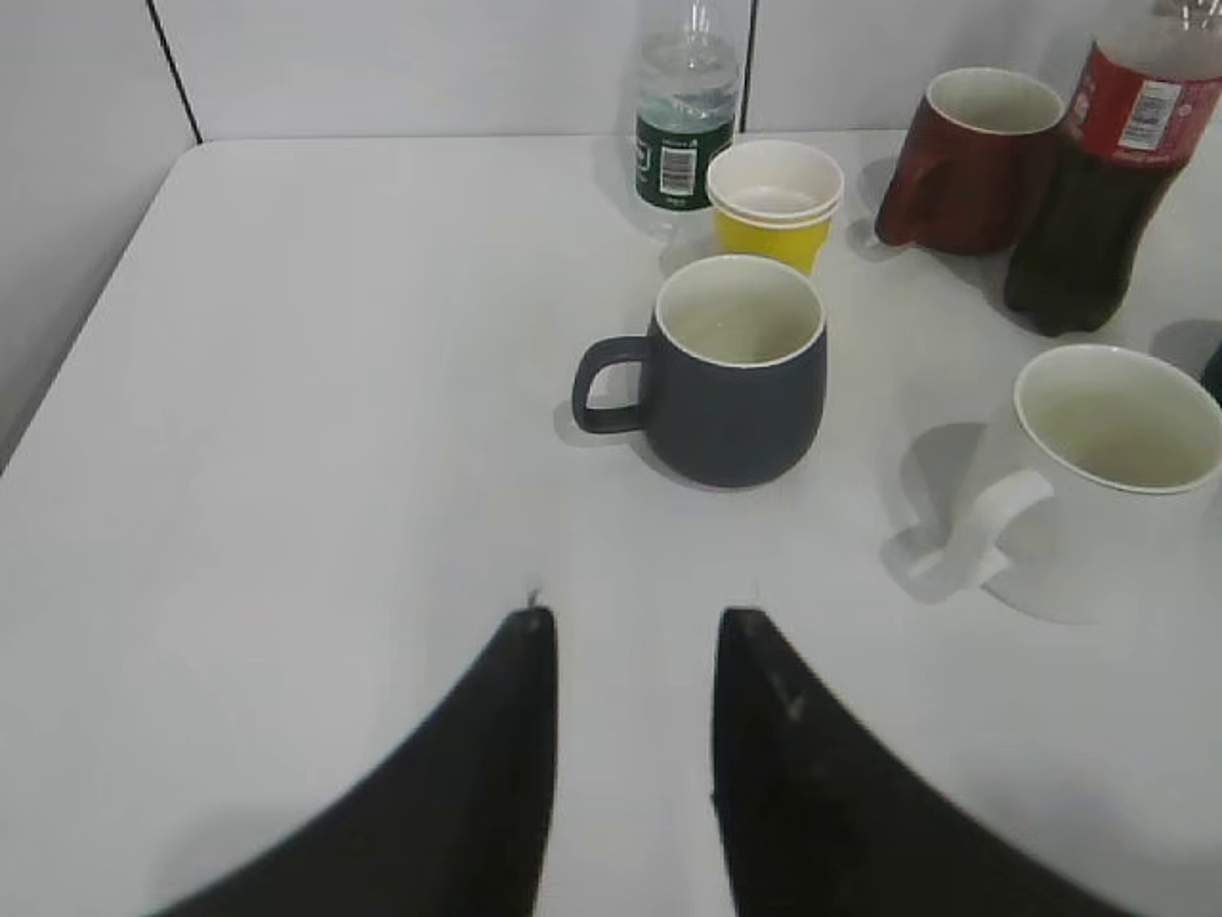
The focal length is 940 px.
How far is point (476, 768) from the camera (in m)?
0.08
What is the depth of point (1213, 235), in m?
0.59
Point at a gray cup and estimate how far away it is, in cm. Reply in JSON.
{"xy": [736, 373], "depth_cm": 38.8}
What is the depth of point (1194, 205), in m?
0.61
